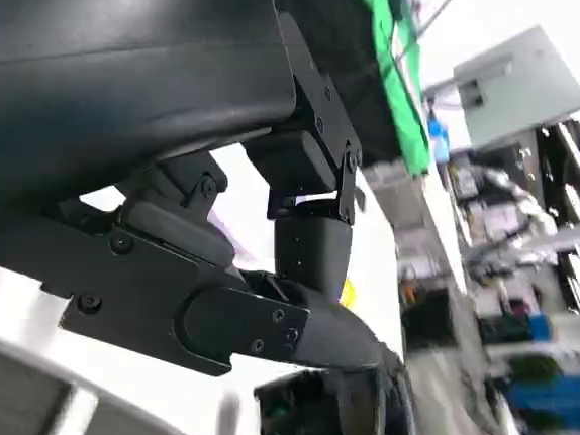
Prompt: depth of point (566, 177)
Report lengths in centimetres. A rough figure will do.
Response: 433 cm.

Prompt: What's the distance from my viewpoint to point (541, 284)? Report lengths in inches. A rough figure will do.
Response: 179 in.

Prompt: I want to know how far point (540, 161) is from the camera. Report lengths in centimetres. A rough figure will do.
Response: 450 cm.

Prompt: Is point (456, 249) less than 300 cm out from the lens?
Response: Yes.

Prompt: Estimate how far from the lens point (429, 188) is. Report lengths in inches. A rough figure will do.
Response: 51 in.

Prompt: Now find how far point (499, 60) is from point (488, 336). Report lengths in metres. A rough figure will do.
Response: 4.33 m.

